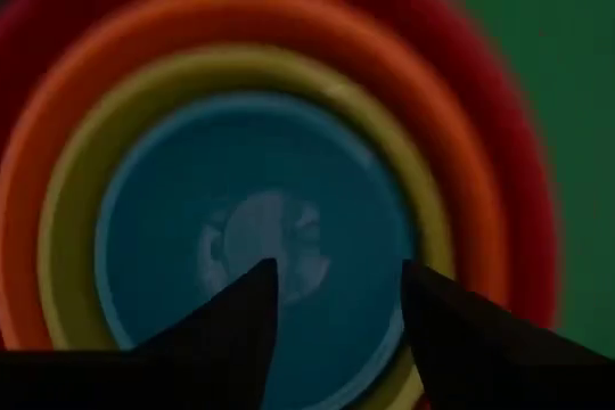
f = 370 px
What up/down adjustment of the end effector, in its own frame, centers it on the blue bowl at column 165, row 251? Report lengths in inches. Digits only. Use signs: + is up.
-1.5
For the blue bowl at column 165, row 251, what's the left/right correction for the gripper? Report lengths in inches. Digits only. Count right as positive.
-3.3
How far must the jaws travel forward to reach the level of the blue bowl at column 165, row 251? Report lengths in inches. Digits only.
3.3
